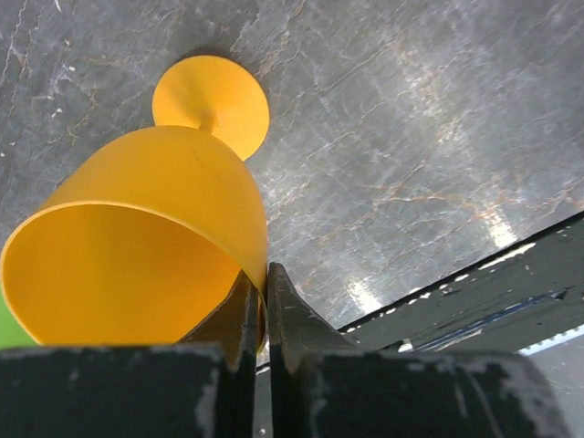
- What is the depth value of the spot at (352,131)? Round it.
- 28 cm
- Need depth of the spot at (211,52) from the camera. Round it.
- 25 cm
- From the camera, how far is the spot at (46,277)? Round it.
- 13 cm
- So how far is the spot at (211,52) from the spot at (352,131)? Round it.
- 11 cm
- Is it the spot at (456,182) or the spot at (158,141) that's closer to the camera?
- The spot at (158,141)
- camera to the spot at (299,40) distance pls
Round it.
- 24 cm
